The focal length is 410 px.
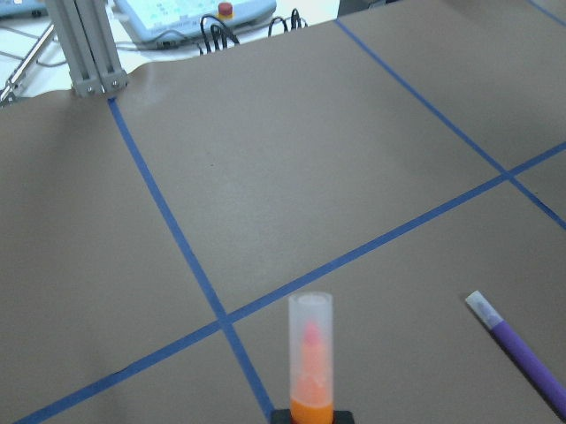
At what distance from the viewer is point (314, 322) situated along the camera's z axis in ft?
0.53

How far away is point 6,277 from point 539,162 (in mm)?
652

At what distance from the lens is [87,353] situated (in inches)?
14.35

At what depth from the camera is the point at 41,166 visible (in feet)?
1.63

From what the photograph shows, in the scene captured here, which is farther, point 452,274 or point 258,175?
point 258,175

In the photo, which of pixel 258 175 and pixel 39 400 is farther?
pixel 258 175

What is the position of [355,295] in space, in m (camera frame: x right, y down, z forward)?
(0.073, 0.083, 0.415)

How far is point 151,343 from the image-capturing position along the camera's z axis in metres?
0.37

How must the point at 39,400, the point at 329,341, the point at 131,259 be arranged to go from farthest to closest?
the point at 131,259, the point at 39,400, the point at 329,341

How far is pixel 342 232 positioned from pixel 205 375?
208mm

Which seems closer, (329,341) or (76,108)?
(329,341)

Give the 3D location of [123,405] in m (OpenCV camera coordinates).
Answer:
(-0.133, 0.159, 0.341)

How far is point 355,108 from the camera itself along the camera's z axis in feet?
1.97

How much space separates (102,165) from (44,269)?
14.8 centimetres

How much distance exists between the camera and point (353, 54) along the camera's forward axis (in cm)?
68.8

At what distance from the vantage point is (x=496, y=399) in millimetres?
360

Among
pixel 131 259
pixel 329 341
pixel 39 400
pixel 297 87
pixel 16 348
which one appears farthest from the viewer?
pixel 297 87

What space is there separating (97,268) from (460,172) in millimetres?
447

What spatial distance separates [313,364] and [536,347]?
0.34m

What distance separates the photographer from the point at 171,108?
0.58m

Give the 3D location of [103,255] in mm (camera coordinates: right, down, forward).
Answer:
(-186, 44, 427)

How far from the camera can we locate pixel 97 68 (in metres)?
0.54

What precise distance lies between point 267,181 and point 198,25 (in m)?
0.54
